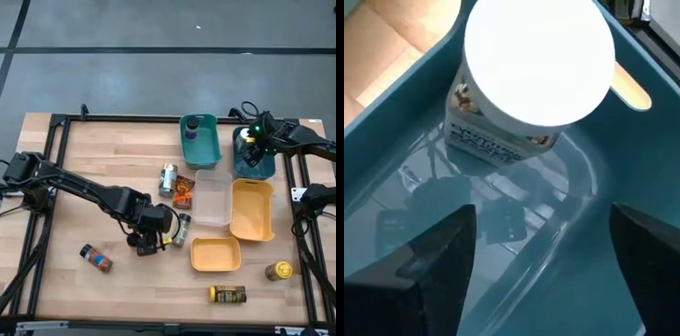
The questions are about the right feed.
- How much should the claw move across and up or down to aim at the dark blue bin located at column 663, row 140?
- Right 6.5 centimeters / up 1.5 centimeters.
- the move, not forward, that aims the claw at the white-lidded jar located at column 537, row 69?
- Left 0.3 centimeters / up 5.2 centimeters.
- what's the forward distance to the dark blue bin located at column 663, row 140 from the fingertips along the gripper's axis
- 5.1 centimeters.
